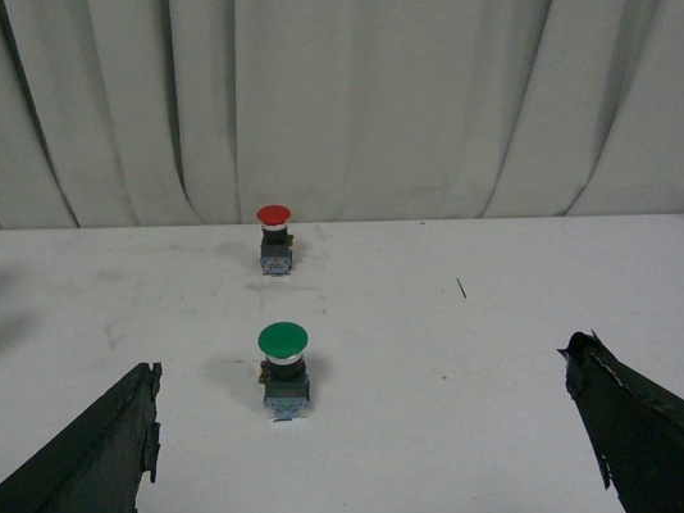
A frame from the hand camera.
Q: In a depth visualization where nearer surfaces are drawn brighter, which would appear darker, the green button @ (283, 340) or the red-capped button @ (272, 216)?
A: The red-capped button.
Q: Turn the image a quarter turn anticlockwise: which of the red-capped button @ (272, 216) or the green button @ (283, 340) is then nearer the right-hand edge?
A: The green button.
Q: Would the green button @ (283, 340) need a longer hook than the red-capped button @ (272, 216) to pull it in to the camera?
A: No.
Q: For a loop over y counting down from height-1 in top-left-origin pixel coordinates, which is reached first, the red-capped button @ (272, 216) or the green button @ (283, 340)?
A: The green button.
